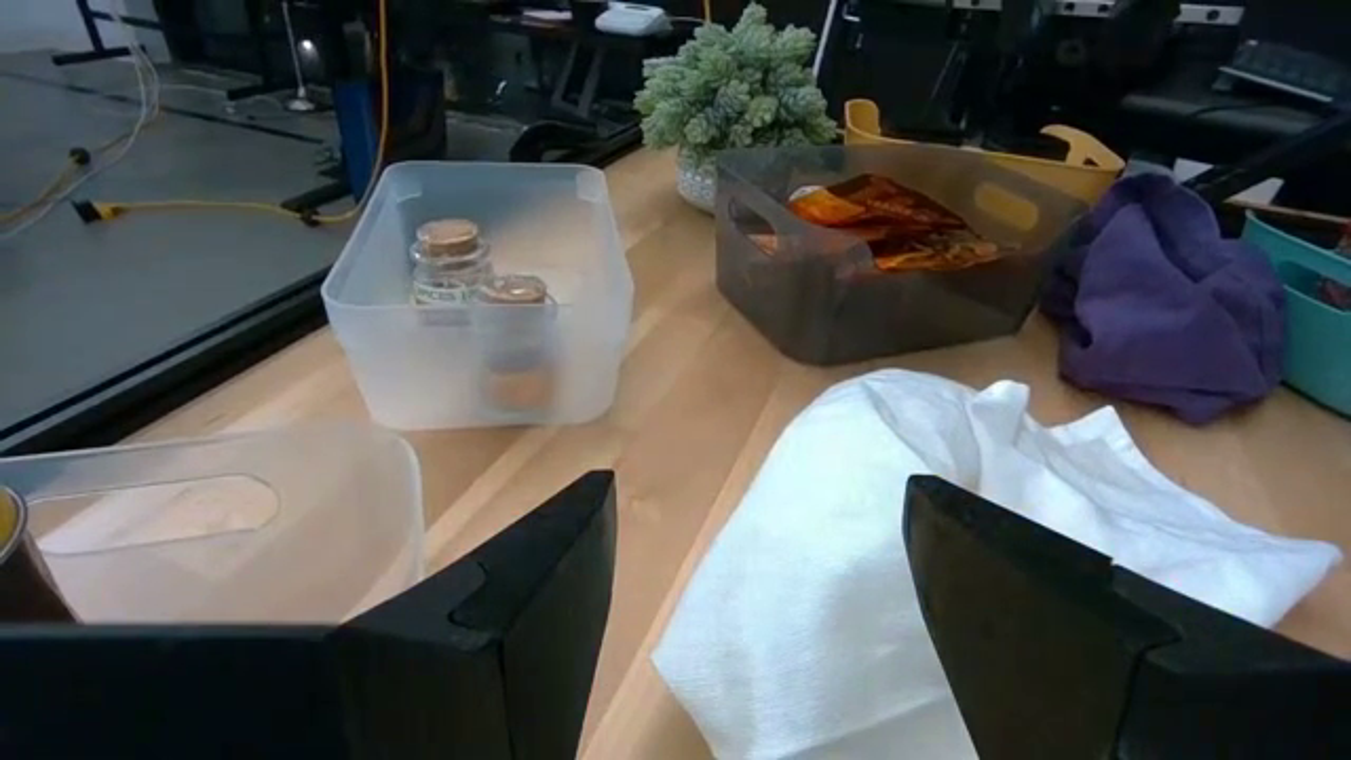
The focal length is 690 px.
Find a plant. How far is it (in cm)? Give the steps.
Position in the image: (729, 96)
Opposite edges: (635, 100), (810, 70)
Apparent span = √((810 - 635)² + (100 - 70)²) = 178 px
True span ≈ 13.0 cm
Distance from the camera = focal length · true span / apparent span = 690 · 13.0 / 178 = 50.4 cm
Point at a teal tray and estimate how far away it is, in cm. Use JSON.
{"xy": [1305, 262], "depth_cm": 38.8}
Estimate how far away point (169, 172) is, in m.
3.032
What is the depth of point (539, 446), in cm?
31.6
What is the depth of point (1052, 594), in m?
0.068
